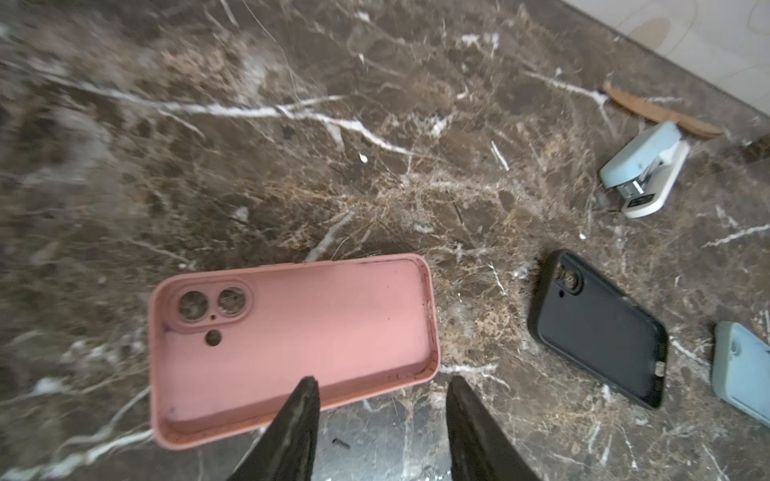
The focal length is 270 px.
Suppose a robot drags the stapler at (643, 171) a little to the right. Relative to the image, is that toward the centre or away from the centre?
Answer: away from the centre
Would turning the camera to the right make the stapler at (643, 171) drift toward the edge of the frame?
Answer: no
